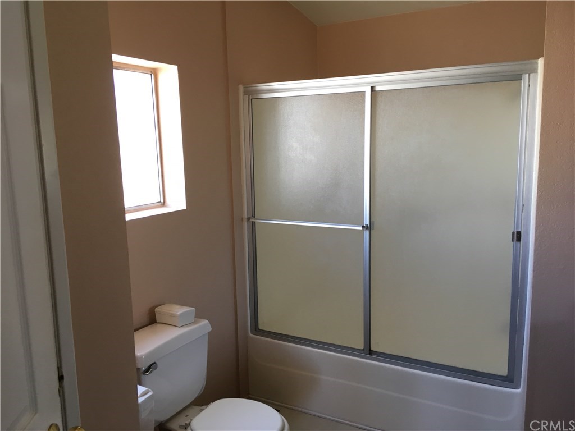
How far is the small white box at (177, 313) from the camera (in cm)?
219.6
